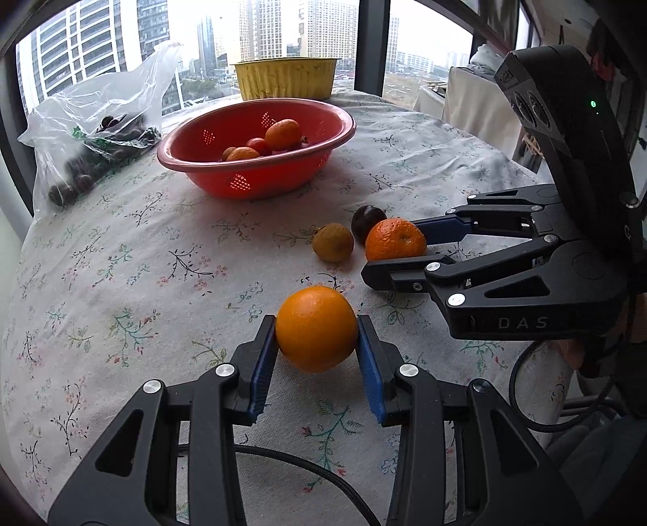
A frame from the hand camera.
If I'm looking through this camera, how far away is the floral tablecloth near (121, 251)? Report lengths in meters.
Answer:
0.176 m
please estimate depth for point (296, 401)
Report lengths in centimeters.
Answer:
11.4 cm
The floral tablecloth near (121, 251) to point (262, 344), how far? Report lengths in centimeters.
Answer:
18.1 cm
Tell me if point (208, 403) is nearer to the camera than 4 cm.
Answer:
no
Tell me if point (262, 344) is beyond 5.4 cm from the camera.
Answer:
yes
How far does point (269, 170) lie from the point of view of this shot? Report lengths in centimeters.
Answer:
17.4 cm
